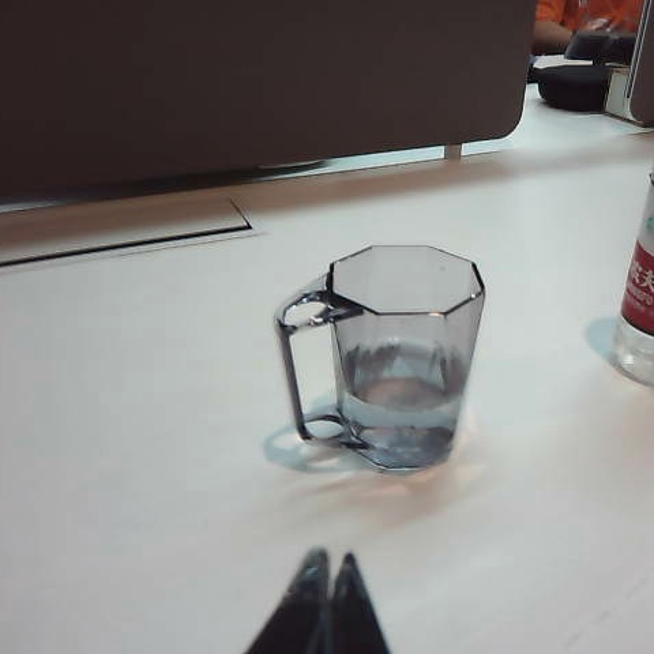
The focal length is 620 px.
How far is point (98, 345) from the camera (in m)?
0.43
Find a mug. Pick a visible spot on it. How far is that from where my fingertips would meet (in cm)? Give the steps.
Where the fingertips would meet: at (334, 576), depth ≈ 9.5 cm
Mug: at (427, 292), depth ≈ 34.5 cm
Ahead = object depth − fingertip depth = 34.5 − 9.5 = 25.0 cm
Right of the fingertips ≈ 2.7 cm
Down from the fingertips ≈ -5.8 cm
Distance = √(ahead² + right² + down²) = √(25.0² + 2.7² + (-5.8)²) = 25.8 cm
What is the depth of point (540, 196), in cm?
71.8
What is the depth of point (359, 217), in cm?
65.4
